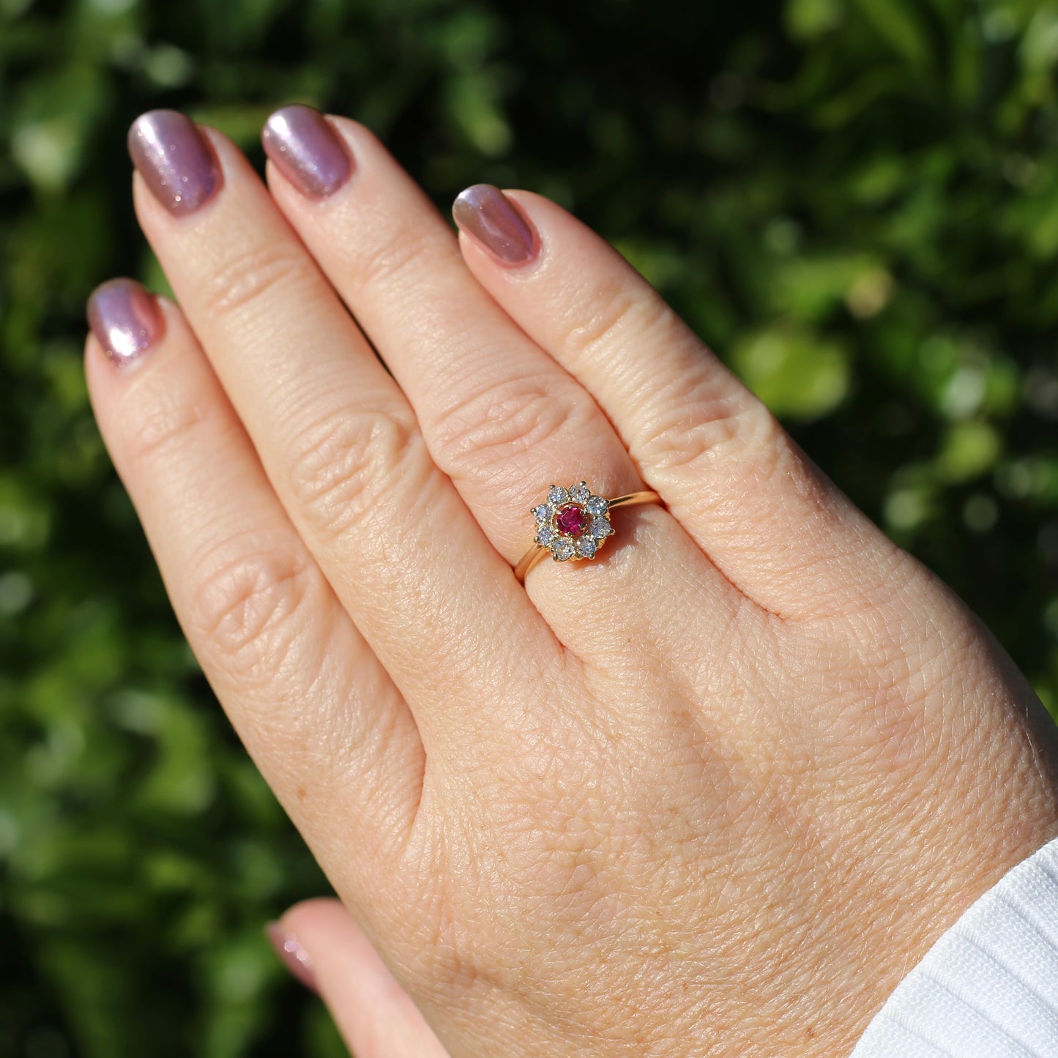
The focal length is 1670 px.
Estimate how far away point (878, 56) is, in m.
0.237
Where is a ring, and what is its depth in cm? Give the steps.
Location: (573, 523)
Opposite edges: (514, 567), (648, 490)
Size in pixels = √((648 - 514)² + (567 - 490)²) = 155 px
Physical size ≈ 1.9 cm
Depth = focal length × physical size / size in pixels = 1670 × 1.9 / 155 = 20.5 cm
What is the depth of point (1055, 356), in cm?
26.9
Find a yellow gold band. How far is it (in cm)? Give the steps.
Location: (610, 504)
Opposite edges: (514, 570), (651, 490)
Size in pixels = √((651 - 514)² + (570 - 490)²) = 159 px
Physical size ≈ 2.0 cm
Depth = focal length × physical size / size in pixels = 1670 × 2.0 / 159 = 21.0 cm
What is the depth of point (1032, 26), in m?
0.237
